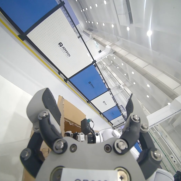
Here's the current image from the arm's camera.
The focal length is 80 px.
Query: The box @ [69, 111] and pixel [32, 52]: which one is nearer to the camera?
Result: The box @ [69, 111], I think.
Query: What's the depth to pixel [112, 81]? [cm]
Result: Approximately 790.1 centimetres.
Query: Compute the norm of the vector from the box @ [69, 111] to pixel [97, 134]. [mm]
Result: 205 millimetres or so.
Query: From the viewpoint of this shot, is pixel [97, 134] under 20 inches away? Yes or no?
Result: Yes.
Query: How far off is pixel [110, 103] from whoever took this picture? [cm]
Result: Pixel [110, 103] sits about 420.2 centimetres away.
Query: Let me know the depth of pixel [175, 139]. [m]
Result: 6.535 metres, roughly.
